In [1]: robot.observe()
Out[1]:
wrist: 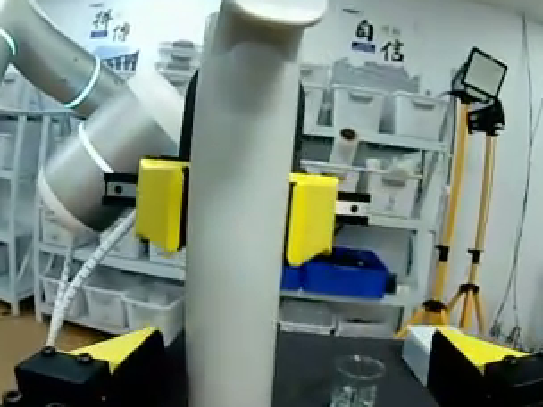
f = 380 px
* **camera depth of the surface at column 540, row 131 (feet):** 7.3
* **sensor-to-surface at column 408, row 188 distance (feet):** 6.0
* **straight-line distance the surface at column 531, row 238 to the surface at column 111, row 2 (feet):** 12.1
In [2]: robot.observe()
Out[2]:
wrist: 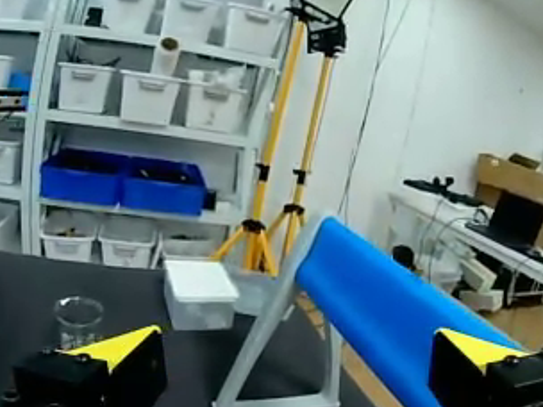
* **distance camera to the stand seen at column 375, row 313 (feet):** 0.8
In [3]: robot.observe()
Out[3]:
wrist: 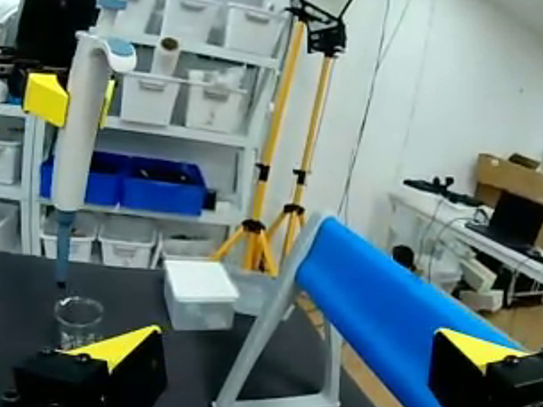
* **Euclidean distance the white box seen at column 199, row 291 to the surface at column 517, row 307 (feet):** 10.4
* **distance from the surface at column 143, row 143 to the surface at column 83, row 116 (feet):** 7.1
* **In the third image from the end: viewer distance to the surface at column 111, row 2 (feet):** 8.2
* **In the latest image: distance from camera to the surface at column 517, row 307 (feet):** 8.8
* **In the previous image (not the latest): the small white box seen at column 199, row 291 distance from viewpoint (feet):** 1.9
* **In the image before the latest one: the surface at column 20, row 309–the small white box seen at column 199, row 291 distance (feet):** 1.0
